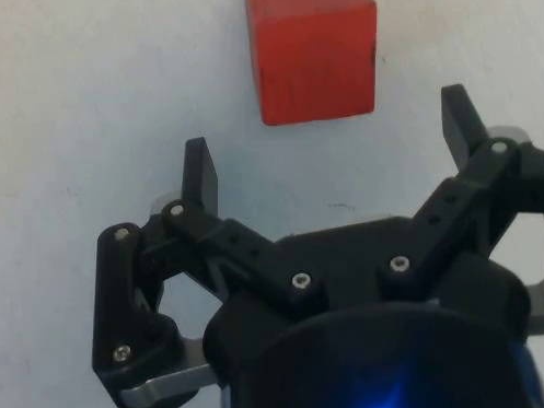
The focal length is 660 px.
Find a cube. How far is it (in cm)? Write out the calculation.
Pixel: (313, 21)
Edge pixels: (251, 53), (375, 37)
Size in pixels = sqrt((375 - 251)^2 + (53 - 37)^2) = 125 px
Actual size: about 5.0 cm
Depth = focal length * actual size / size in pixels = 660 * 5.0 / 125 = 26.4 cm
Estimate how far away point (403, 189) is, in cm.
37.9
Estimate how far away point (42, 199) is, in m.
0.361
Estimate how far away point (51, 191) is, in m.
0.358
